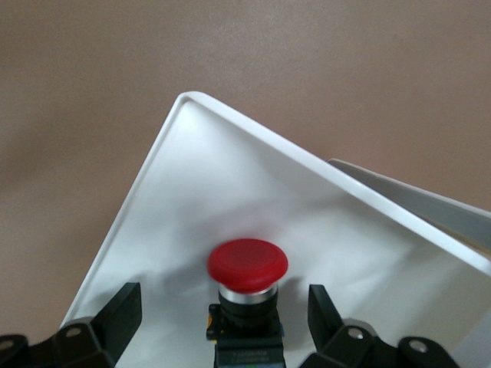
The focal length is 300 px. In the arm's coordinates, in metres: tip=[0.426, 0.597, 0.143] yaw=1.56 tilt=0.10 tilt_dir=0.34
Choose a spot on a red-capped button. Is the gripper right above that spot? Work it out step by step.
Red-capped button: pixel (247, 265)
Going straight down, the gripper lands at: (227, 293)
Offset right in the picture: about 0.011 m
Offset up in the picture: about 0.025 m
Picture right, in the arm's axes = (cos(yaw), sin(yaw)) = (cos(1.56), sin(1.56)) = (0.011, 1.000)
Picture up, in the arm's axes = (-sin(yaw), cos(yaw)) = (-1.000, 0.011)
Move = offset right * picture right + offset up * picture up = 0.011 * (0.011, 1.000) + 0.025 * (-1.000, 0.011) = (-0.025, 0.011) m
Goal = tip + move = (0.426, 0.597) + (-0.025, 0.011) = (0.401, 0.608) m
Distance to move = sqrt((-0.025)^2 + 0.011^2) = 0.027 m
Lined up (within 0.02 m)? 0.027 >= 0.02, so no
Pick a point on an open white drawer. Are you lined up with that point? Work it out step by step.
Open white drawer: pixel (154, 175)
Going straight down, the gripper lands at: (227, 293)
Offset right in the picture: about -0.034 m
Offset up in the picture: about 0.067 m
Picture right, in the arm's axes = (cos(yaw), sin(yaw)) = (cos(1.56), sin(1.56)) = (0.011, 1.000)
Picture up, in the arm's axes = (-sin(yaw), cos(yaw)) = (-1.000, 0.011)
Move = offset right * picture right + offset up * picture up = -0.034 * (0.011, 1.000) + 0.067 * (-1.000, 0.011) = (-0.067, -0.033) m
Goal = tip + move = (0.426, 0.597) + (-0.067, -0.033) = (0.359, 0.564) m
Distance to move = sqrt((-0.067)^2 + (-0.033)^2) = 0.075 m
Lined up (within 0.02 m)? 0.075 >= 0.02, so no
